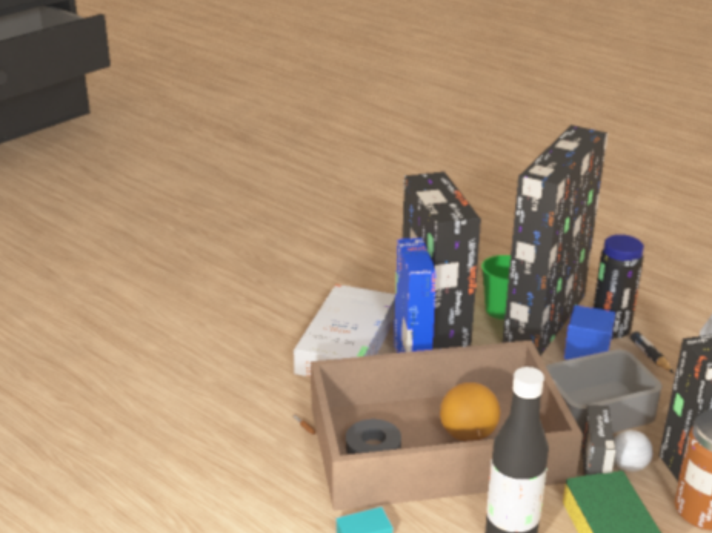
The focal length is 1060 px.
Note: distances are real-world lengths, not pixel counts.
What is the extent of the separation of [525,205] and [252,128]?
3.123 feet

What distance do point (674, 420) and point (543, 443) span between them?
0.816 ft

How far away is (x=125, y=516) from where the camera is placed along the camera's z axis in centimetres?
123.2

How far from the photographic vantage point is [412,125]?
2243 millimetres

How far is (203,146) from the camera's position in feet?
7.008

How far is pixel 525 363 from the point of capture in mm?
1421

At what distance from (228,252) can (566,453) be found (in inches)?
28.86

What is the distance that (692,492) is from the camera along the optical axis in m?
1.196

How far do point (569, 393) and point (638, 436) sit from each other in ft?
0.541

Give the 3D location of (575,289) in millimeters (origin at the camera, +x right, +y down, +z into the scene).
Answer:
(334, 35, 1591)

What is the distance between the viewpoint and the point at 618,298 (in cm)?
151.0

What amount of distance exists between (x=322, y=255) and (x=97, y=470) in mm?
593

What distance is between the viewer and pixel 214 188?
1975mm

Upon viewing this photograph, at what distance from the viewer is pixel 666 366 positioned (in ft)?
4.839

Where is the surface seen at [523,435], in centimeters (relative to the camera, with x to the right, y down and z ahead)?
(17.6, 17.8, 110.1)

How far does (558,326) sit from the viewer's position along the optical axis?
1559mm

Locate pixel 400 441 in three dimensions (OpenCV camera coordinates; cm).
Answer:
(5.6, 21.9, 131.6)

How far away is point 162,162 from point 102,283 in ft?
1.492
